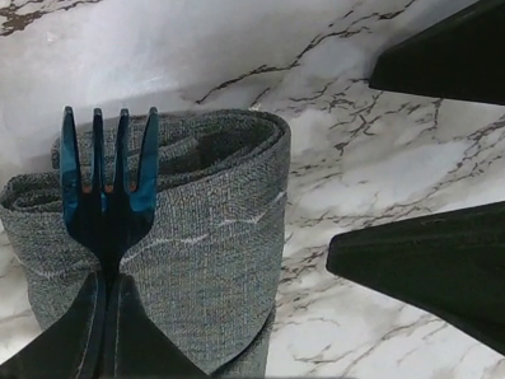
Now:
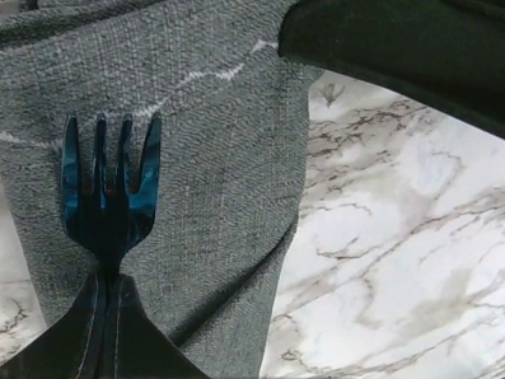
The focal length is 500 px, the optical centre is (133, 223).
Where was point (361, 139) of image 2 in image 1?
[317, 268]
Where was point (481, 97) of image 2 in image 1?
moved
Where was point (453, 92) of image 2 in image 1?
moved
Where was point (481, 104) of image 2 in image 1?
moved
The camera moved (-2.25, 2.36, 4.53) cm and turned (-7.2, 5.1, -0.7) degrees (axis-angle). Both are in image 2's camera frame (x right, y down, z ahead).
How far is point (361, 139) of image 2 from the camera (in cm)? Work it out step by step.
Same point in image 1: (317, 268)
Lens distortion: small
Corrected for the turn = (317, 268) rotated by (7.2, -5.1, 0.7) degrees = (267, 207)
Shift in x = 267 - 361 = -94 px
Pixels from centre = 267 - 133 = 134 px
Depth = (focal length * move right - pixels from centre * move ahead) / shift = (500 * (-2.25) - 134 * 4.53) / (-94) = (-1125 - 607.02) / (-94) = -1732.02 / (-94) = 18.4 cm
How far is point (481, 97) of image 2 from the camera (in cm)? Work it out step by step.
Same point in image 1: it moved, so can't triangulate
Depth: about 12.2 cm
